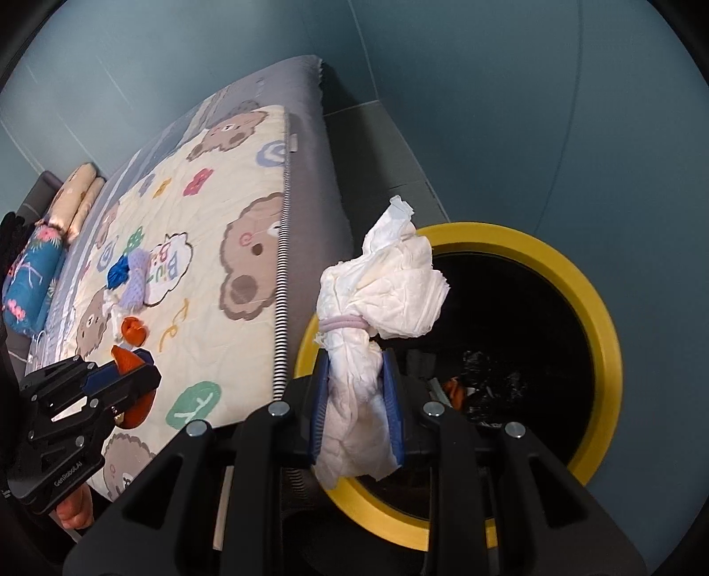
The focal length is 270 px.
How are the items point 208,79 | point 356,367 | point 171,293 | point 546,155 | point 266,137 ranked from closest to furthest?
1. point 356,367
2. point 546,155
3. point 171,293
4. point 266,137
5. point 208,79

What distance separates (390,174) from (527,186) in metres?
0.803

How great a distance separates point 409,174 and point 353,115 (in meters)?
0.701

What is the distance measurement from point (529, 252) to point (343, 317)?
0.189 meters

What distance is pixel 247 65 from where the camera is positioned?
107.4cm

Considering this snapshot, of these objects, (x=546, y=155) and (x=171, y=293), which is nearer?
(x=546, y=155)

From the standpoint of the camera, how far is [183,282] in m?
0.346

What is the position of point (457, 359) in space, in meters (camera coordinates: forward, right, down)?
(0.368, 0.147, 0.106)

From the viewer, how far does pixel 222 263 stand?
0.328 m

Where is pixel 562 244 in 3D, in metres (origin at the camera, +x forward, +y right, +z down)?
(0.293, 0.284, -0.058)

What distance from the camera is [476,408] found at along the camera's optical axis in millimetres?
320

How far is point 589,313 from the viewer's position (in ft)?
0.551

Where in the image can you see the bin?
(596, 310)

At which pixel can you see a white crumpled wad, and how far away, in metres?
[390, 283], 0.122 metres

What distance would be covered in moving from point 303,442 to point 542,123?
1.298ft

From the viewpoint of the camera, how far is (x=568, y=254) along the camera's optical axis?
0.285 meters

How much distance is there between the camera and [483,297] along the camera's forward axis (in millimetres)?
277

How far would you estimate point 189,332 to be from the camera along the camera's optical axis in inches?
11.53

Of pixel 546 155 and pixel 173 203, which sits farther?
pixel 173 203
